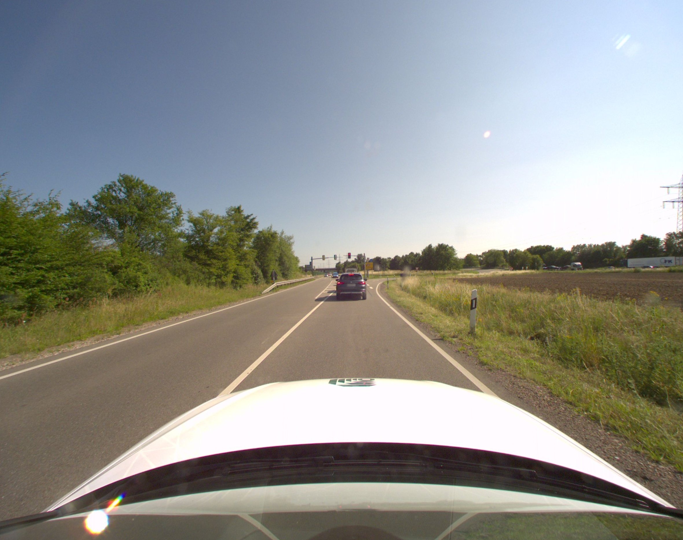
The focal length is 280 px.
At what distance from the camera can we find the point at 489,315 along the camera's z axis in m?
8.19

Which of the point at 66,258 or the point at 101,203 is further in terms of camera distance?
the point at 101,203

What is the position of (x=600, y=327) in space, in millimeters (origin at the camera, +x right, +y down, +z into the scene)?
(5711, 1263, 6053)

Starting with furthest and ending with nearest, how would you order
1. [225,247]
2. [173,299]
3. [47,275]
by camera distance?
[225,247]
[173,299]
[47,275]

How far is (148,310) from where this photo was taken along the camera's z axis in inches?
419

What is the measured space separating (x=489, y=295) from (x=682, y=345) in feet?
24.6

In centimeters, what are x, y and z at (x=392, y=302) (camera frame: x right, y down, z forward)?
(274, 171, 1484)

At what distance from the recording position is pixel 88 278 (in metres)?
10.0

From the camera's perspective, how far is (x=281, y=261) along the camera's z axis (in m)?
46.7

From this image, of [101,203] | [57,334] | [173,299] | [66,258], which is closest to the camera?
[57,334]

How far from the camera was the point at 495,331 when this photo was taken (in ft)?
24.5

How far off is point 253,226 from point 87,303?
18.0m

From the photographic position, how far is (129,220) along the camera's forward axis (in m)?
18.5

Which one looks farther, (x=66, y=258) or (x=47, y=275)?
(x=66, y=258)

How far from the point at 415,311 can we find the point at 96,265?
11381mm

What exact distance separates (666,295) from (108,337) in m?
19.2

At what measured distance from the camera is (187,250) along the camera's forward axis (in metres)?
21.0

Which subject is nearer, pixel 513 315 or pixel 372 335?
pixel 372 335

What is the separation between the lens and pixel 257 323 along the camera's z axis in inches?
348

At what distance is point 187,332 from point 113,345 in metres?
1.55

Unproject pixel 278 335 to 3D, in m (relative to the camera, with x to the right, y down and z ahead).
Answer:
(-1.56, 1.60, 7.00)

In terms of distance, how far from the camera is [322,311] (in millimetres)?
11428

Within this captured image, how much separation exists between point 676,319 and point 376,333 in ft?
19.3
